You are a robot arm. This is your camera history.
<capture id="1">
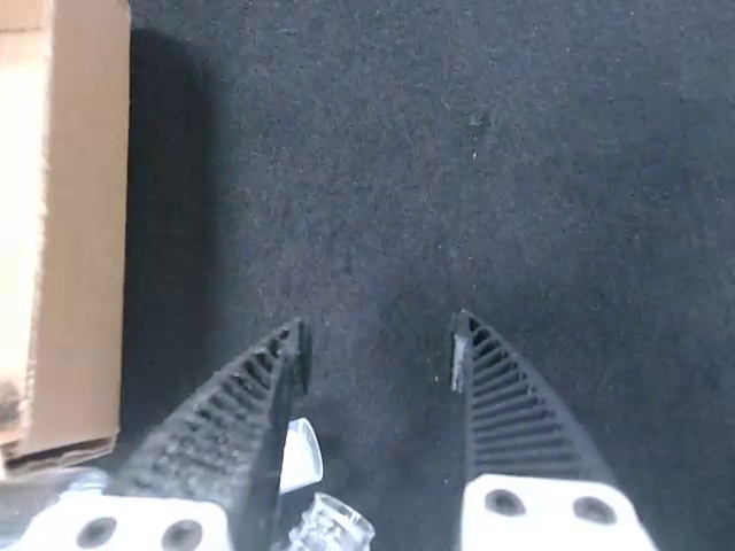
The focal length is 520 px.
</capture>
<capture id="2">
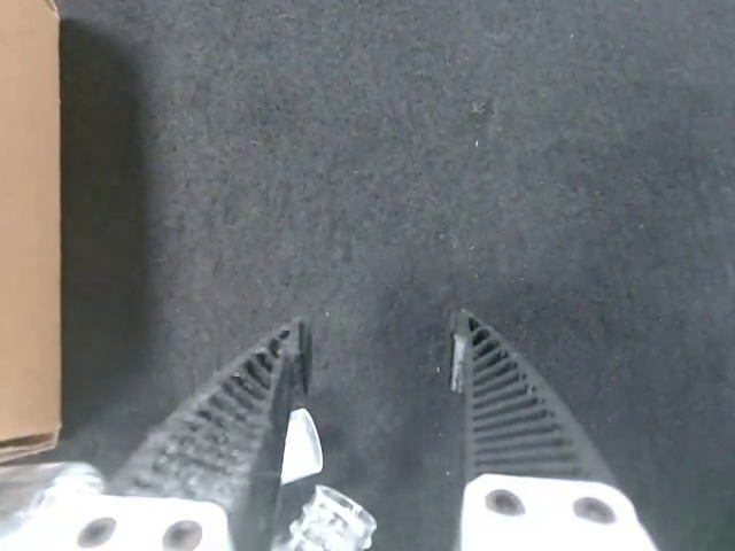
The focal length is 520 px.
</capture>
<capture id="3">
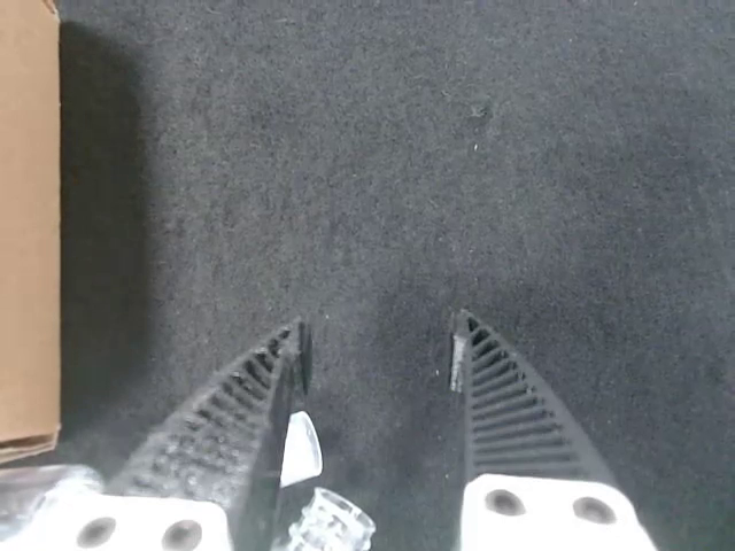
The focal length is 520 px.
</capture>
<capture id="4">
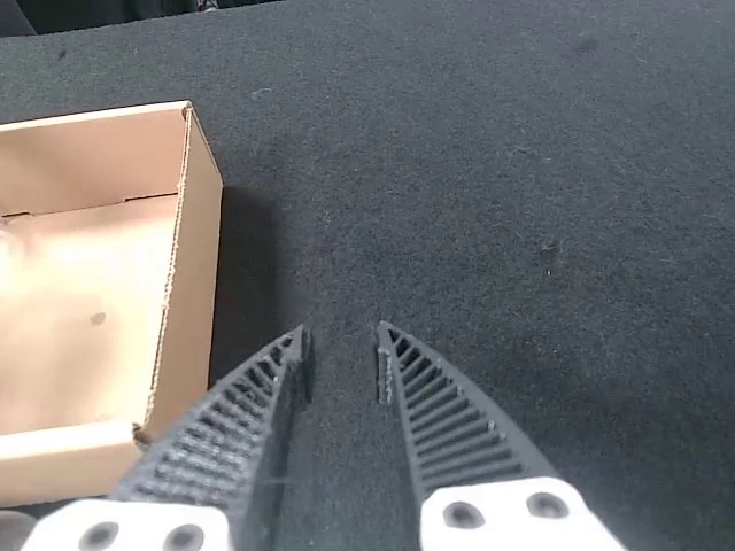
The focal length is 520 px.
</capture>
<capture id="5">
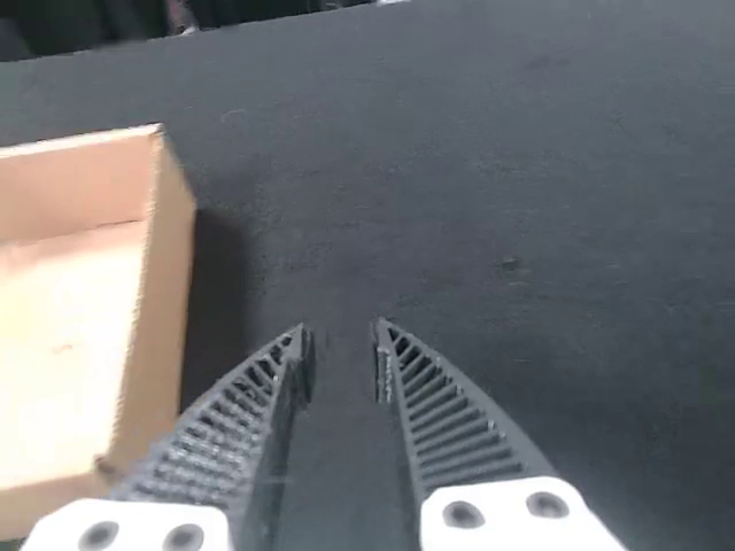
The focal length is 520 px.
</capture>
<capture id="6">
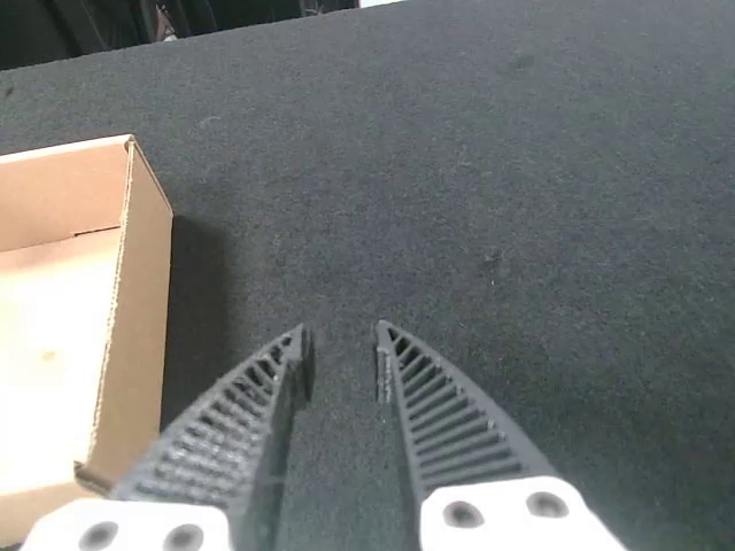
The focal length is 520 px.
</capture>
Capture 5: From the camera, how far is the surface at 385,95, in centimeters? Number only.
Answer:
32.3
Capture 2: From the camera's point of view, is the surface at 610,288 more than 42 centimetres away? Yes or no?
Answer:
No
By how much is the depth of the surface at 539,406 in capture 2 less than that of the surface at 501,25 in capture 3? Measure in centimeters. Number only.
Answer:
9.8
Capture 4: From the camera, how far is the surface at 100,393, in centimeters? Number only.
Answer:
21.6
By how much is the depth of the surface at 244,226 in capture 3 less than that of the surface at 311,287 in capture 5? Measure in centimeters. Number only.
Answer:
6.1
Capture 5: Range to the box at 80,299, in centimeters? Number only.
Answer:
25.2
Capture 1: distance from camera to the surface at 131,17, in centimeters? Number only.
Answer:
20.4
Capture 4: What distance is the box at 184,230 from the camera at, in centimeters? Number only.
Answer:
20.6
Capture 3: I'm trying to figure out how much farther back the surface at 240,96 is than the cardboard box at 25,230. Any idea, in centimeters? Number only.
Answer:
4.3
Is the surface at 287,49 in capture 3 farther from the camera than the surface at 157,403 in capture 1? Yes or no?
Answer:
Yes
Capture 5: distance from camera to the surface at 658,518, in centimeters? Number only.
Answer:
17.4
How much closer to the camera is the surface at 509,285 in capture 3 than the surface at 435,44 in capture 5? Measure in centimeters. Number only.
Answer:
17.2
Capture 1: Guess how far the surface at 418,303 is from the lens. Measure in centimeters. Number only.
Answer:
17.8
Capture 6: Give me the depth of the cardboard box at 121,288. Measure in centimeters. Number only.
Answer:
19.6
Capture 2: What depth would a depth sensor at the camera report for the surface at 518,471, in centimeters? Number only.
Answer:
9.0
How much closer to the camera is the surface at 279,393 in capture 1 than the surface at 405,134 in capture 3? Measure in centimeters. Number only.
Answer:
8.0
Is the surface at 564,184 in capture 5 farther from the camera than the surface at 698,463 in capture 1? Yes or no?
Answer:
Yes
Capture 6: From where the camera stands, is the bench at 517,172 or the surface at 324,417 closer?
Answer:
surface at 324,417
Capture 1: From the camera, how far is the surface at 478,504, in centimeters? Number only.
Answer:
7.7
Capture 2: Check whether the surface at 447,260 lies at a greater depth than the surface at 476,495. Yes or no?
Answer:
Yes
